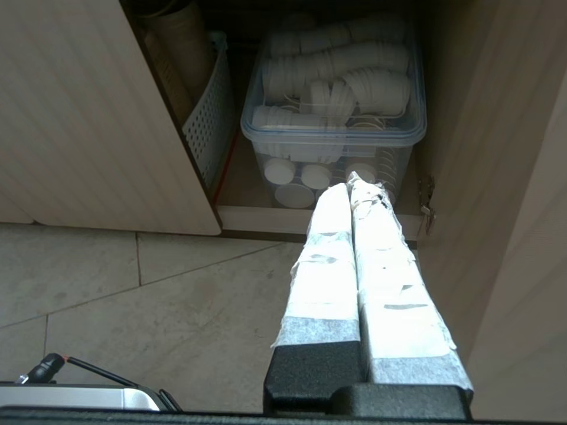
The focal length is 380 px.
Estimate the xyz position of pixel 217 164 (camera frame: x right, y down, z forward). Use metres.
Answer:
(-0.140, -0.103, 0.839)

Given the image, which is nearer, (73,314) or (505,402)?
(505,402)

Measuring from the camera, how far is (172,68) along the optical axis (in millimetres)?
667

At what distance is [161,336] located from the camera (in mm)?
743

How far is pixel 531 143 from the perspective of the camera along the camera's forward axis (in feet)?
1.00

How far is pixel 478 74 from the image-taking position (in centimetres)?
40.8

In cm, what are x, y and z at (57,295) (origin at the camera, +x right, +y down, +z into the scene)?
(-46.2, 17.0, 81.9)

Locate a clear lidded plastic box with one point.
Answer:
[334, 113]

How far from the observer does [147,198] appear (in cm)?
72.1

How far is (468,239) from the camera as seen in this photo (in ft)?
1.50

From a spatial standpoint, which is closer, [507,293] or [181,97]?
[507,293]

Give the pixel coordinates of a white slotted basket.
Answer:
(208,113)

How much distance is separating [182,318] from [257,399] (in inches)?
8.52

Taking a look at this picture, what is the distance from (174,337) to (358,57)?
635 mm

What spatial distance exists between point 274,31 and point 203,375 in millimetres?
668

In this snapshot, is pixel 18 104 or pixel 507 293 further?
pixel 18 104

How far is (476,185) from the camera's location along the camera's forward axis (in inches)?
16.73

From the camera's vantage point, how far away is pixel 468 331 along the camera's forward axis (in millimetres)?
473

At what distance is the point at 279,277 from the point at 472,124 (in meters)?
0.49
